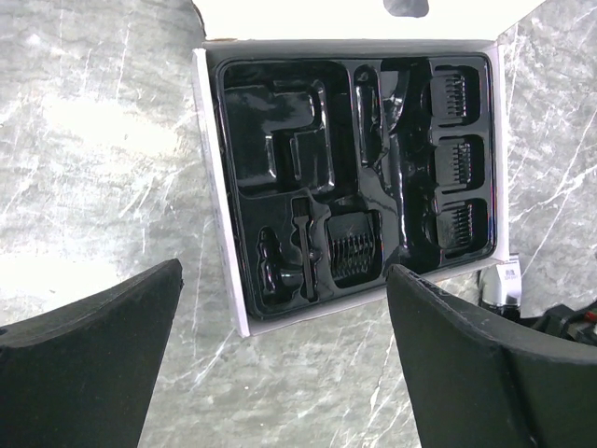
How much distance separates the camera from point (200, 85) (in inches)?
9.78

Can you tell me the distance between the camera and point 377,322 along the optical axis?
0.389 meters

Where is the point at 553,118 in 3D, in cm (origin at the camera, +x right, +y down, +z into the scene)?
(31.8, -13.4, 44.8)

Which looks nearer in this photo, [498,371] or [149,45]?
[498,371]

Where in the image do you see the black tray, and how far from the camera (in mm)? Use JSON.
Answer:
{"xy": [270, 159], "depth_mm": 312}

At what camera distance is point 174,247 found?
0.305 meters

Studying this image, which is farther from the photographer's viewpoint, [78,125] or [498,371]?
[78,125]

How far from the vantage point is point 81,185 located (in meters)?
0.275

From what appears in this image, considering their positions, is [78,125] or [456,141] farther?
[456,141]

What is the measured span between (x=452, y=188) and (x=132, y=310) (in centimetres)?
31.0

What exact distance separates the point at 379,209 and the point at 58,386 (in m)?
0.271

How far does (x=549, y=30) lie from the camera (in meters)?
0.428

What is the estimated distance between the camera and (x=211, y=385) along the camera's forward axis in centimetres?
33.1

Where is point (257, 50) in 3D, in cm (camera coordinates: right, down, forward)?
(-2.8, -12.6, 26.2)

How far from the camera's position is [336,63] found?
28.2 centimetres

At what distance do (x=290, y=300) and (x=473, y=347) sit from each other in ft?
0.724

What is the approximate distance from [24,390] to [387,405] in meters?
0.412

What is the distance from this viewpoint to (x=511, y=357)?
0.063m
